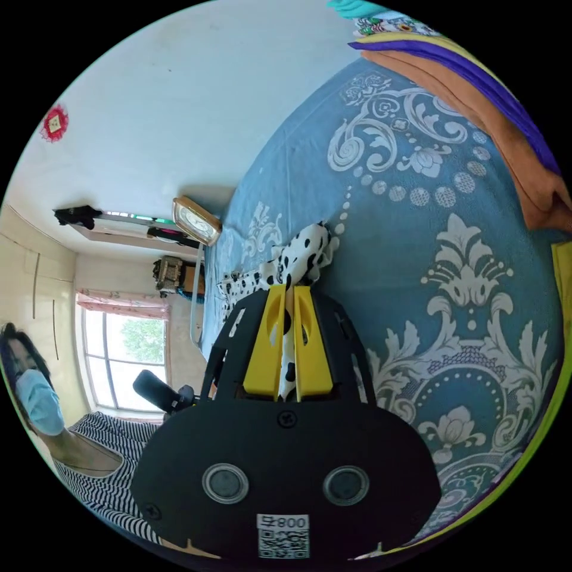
Along the camera's viewing axis, the point at (165, 274) is 2765mm out.
The distance from the camera to the point at (305, 193) is 356mm.
The point at (153, 330) sits 3538mm from the camera.
